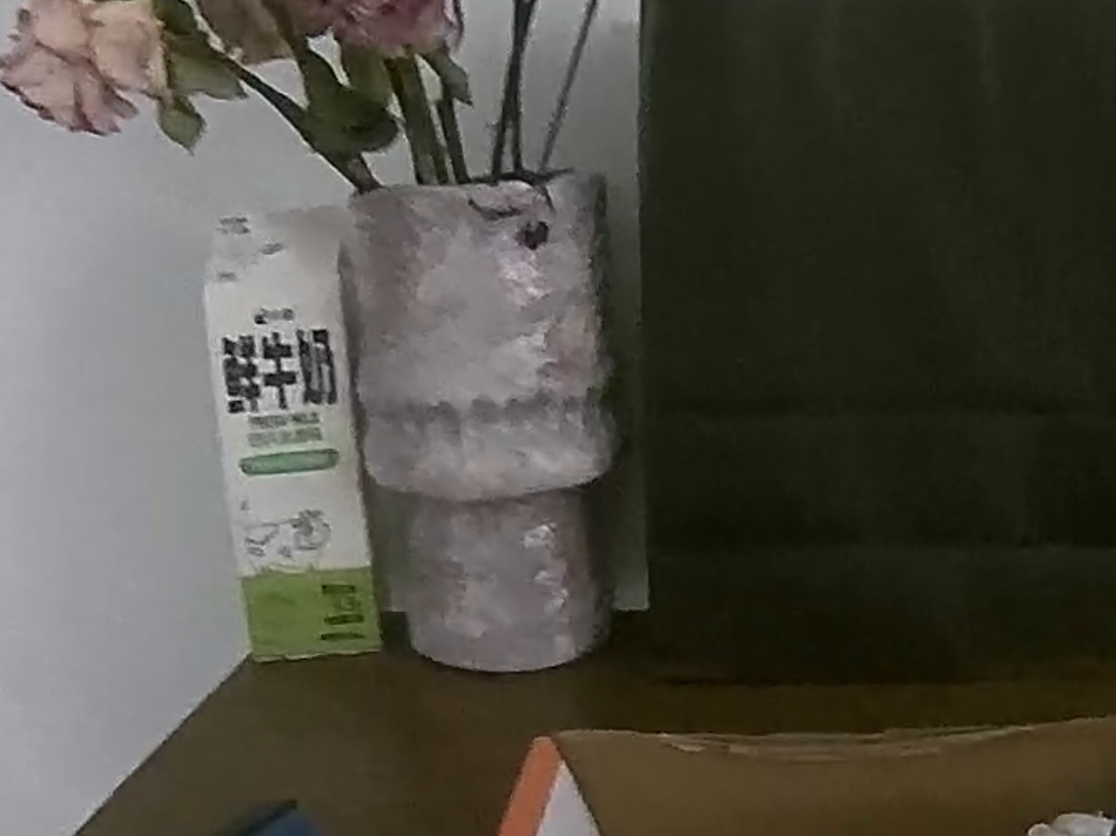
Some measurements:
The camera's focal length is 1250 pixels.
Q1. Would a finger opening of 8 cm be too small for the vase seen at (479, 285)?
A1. Yes

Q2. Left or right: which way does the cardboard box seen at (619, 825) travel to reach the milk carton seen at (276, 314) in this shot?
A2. Left

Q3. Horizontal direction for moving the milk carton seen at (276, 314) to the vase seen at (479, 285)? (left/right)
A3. Right

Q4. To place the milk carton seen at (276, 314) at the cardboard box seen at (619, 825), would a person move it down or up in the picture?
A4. Down

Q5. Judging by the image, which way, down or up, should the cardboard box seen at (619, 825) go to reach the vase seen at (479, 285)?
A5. Up

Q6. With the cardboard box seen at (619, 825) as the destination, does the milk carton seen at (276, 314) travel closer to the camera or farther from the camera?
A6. Closer

